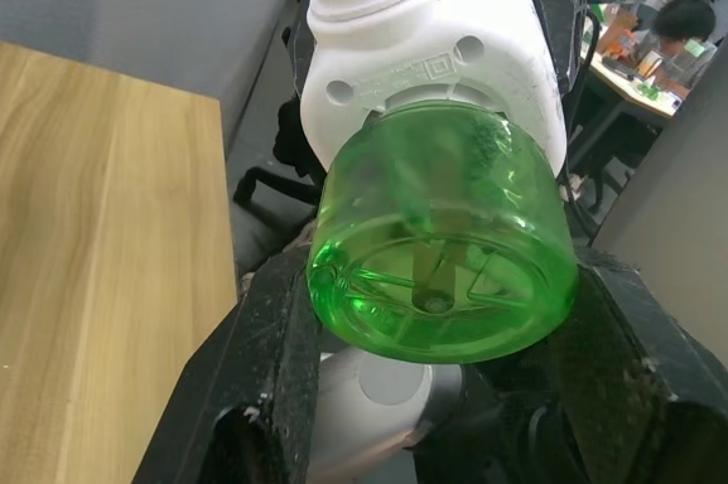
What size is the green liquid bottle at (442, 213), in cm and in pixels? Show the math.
Actual size: about 4.5 cm
Edges: (442, 101), (442, 362)
Size in the image = 362 - 101 = 261 px
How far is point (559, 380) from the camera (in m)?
0.082
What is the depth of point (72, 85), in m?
0.439
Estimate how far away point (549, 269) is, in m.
0.073
